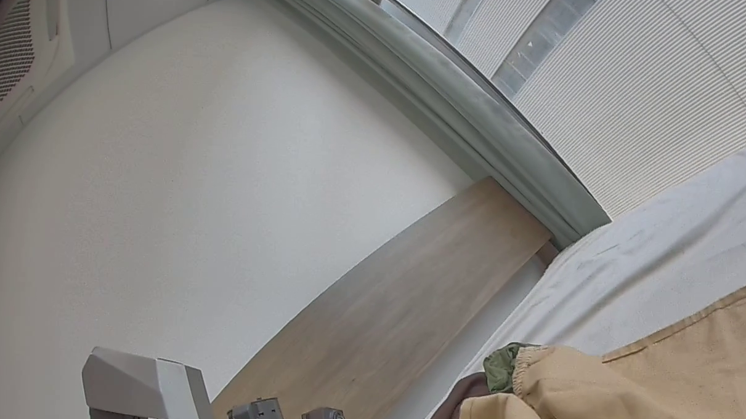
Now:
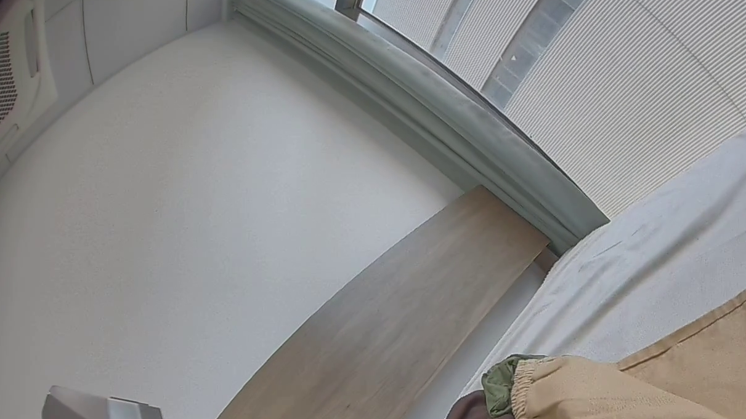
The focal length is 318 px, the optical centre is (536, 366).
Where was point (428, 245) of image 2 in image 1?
[436, 232]
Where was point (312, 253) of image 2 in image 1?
[324, 232]
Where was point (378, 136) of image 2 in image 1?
[393, 121]
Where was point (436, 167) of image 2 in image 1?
[447, 155]
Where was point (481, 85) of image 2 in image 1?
[493, 71]
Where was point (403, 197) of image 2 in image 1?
[414, 183]
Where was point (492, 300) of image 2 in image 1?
[494, 289]
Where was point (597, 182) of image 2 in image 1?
[602, 182]
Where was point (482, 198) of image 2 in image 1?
[490, 189]
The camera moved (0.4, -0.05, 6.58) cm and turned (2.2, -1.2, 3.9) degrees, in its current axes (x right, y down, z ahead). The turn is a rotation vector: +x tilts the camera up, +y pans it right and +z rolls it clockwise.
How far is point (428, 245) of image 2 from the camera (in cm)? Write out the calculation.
Same point in image 1: (436, 232)
Lens distortion: too large to triangulate
Estimated depth ≈ 102.6 cm
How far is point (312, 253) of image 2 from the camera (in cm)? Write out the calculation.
Same point in image 1: (324, 232)
Lens distortion: too large to triangulate
Estimated depth ≈ 88.2 cm
